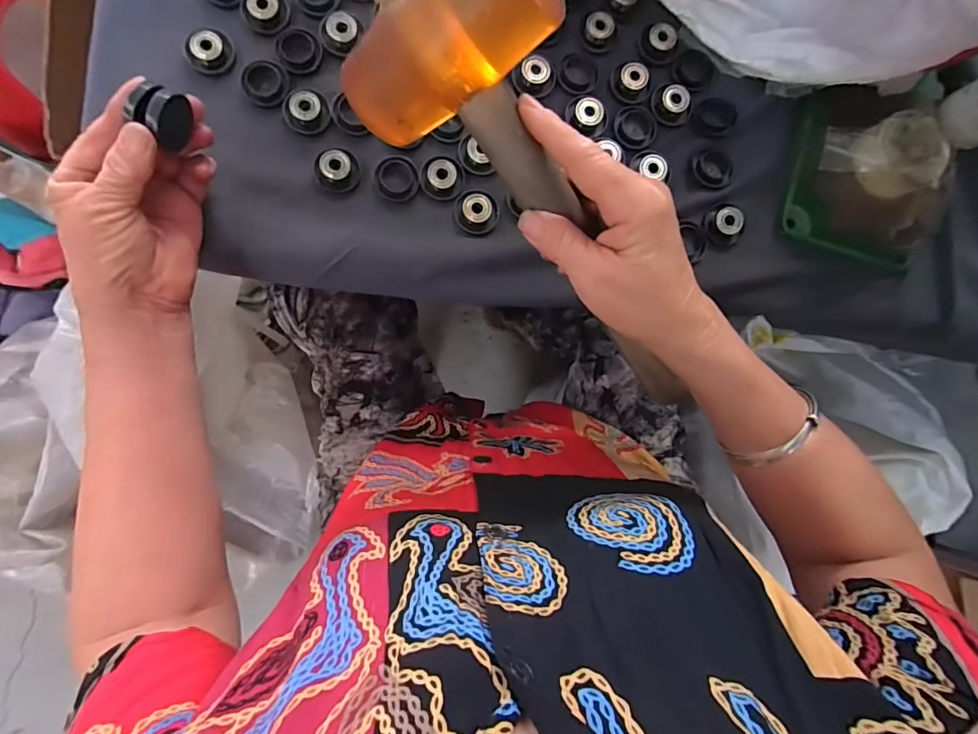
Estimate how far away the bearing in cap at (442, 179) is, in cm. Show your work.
Edge pixels: (441, 157), (441, 201)
Real size ≈ 3.3 cm
Size in pixels = 201 - 157 = 44 px
Focal length ≈ 480 px
Depth = focal length * real size / size in pixels = 480 * 3.3 / 44 = 36.0 cm
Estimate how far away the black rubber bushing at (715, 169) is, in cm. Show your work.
Edge pixels: (692, 168), (733, 168)
Real size ≈ 3.2 cm
Size in pixels = 733 - 692 = 41 px
Depth = focal length * real size / size in pixels = 480 * 3.2 / 41 = 37.5 cm
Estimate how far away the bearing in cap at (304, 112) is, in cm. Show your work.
Edge pixels: (283, 112), (329, 112)
Real size ≈ 3.3 cm
Size in pixels = 329 - 283 = 46 px
Depth = focal length * real size / size in pixels = 480 * 3.3 / 46 = 34.4 cm
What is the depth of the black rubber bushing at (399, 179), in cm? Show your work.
Edge pixels: (396, 156), (396, 202)
Real size ≈ 3.4 cm
Size in pixels = 202 - 156 = 46 px
Depth = focal length * real size / size in pixels = 480 * 3.4 / 46 = 35.5 cm
